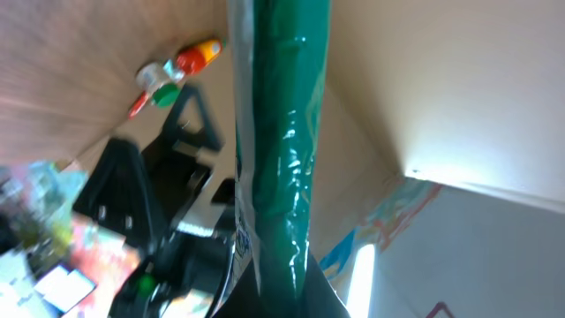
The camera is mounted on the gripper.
What's the depth of the spot at column 387, row 68 in this frame (centimeters)?
=> Approx. 67.4 cm.
I need to know which is nearer the camera, the spot at column 293, row 235 or the spot at column 185, row 189.
=> The spot at column 293, row 235.
Could you estimate how far the spot at column 361, row 195 is from the camera (centimeters)?
=> Approx. 102.6 cm.
Estimate the camera's range to the spot at column 514, row 152. Give it in centimeters.
=> Approx. 55.5 cm.
How far do you reckon the spot at column 387, row 68 is from the spot at column 35, row 69 (centimeters)?
=> Approx. 65.9 cm.
